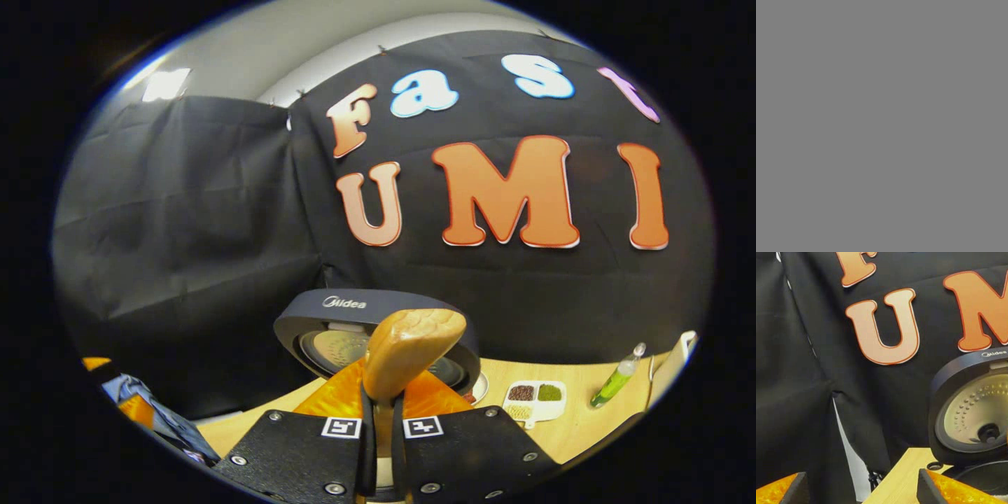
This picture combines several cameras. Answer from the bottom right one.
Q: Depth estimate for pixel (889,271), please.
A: 84.6cm, roughly.
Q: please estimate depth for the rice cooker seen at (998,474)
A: About 41.6cm.
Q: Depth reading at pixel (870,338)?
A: 97.5cm, roughly.
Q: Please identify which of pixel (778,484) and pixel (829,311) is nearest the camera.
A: That would be pixel (778,484).
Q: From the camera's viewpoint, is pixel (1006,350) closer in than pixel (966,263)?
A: Yep.
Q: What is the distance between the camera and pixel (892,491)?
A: The camera is 60.5cm from pixel (892,491).
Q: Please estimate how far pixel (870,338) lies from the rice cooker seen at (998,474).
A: Around 76.1cm, point to point.
